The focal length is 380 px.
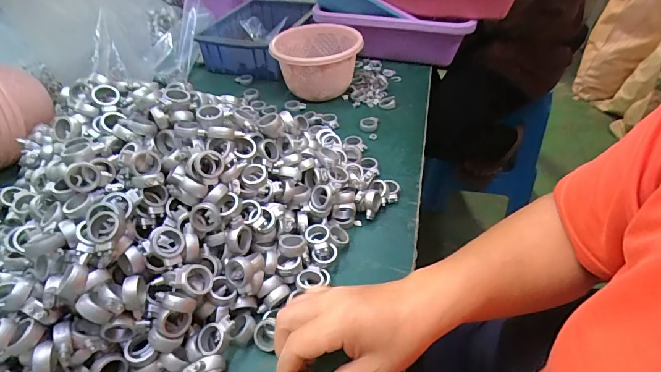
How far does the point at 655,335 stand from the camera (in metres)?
0.179

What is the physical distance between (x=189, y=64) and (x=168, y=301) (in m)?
0.632

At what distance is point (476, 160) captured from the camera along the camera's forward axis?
110.0cm

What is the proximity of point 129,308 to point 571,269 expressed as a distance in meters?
0.357

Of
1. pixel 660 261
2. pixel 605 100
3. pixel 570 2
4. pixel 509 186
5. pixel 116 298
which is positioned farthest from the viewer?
pixel 605 100

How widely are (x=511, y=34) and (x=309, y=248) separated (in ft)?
2.416

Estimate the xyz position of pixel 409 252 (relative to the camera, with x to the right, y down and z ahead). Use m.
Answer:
(0.083, 0.070, 0.397)

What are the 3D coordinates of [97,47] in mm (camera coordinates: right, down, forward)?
(-404, -240, 655)

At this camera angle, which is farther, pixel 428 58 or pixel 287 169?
pixel 428 58

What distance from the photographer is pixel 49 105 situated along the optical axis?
0.543 metres

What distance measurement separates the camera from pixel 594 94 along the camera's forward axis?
1.546 m

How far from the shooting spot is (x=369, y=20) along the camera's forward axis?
644mm

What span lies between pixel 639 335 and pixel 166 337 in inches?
12.02

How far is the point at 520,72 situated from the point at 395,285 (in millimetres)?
809

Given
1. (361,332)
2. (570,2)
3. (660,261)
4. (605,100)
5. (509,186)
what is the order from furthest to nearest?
(605,100)
(509,186)
(570,2)
(361,332)
(660,261)

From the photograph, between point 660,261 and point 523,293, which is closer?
point 660,261

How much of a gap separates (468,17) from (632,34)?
1.236 metres

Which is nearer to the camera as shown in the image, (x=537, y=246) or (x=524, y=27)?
(x=537, y=246)

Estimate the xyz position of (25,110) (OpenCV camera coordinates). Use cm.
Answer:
(-40.5, -10.0, 50.0)

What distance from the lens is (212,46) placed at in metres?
0.708

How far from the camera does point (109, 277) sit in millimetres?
296

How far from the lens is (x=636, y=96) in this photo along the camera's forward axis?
55.32 inches

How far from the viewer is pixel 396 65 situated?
26.99 inches
